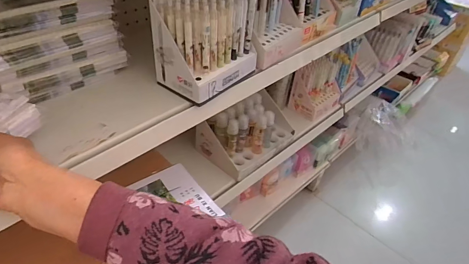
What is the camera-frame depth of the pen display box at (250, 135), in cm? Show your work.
Opposite edges: (208, 160), (279, 108)
True size across the view ≈ 22.1 cm
Apparent size = √((279 - 208)² + (160 - 108)²) = 88 px
Focal length ≈ 330 px
Distance = focal length · true size / apparent size = 330 · 22.1 / 88 = 82.9 cm
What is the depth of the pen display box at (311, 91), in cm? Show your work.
Opposite edges: (314, 60), (314, 120)
True size across the view ≈ 18.0 cm
Apparent size = 120 - 60 = 60 px
Distance = focal length · true size / apparent size = 330 · 18.0 / 60 = 99.0 cm
